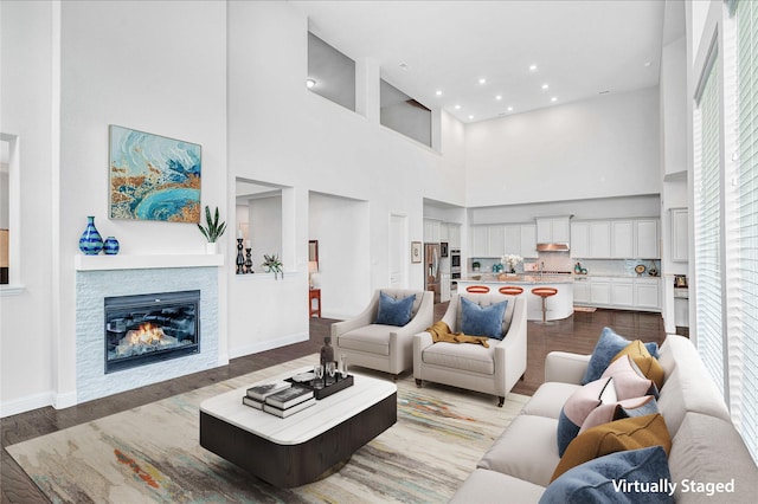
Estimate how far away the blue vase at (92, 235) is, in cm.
360.2
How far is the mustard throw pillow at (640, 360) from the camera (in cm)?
195.1
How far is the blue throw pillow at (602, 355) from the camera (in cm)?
237.9
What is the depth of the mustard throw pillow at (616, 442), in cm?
123.1
